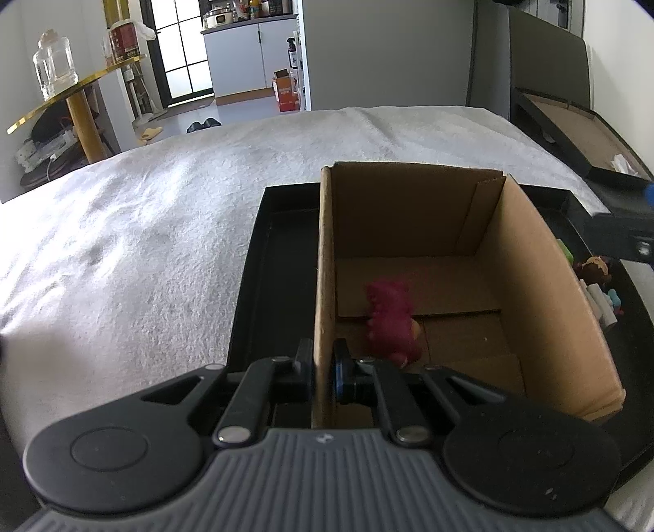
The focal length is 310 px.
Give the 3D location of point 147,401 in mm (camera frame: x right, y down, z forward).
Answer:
(-47, 35, 66)

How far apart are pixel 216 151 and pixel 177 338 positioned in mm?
382

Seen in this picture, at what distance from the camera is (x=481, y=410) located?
0.061 meters

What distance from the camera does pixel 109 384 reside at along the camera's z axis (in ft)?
0.603

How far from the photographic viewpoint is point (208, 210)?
0.340 m

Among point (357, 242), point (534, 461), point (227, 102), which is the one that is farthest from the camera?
point (227, 102)

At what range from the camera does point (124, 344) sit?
0.209m

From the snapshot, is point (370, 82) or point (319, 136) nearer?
point (319, 136)

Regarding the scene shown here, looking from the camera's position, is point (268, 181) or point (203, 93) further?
point (203, 93)

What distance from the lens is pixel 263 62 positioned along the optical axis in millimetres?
1960

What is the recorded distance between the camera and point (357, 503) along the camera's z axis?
3.9 centimetres

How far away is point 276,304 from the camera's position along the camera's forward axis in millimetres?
225

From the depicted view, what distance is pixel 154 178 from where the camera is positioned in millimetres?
443

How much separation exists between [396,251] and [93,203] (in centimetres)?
50.3

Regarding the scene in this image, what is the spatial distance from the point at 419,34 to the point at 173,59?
231.4 centimetres

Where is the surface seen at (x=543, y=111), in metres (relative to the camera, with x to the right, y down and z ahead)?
(0.502, -0.362, 0.477)

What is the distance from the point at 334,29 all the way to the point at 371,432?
1468mm

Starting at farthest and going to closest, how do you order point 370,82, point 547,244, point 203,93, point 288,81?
point 203,93 > point 288,81 > point 370,82 > point 547,244

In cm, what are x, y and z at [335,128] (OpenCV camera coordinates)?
(2.5, -25.4, 49.9)

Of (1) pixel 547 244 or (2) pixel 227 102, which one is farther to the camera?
(2) pixel 227 102

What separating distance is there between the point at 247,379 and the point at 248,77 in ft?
8.493

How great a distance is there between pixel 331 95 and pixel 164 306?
53.51 inches

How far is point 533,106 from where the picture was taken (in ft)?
1.591
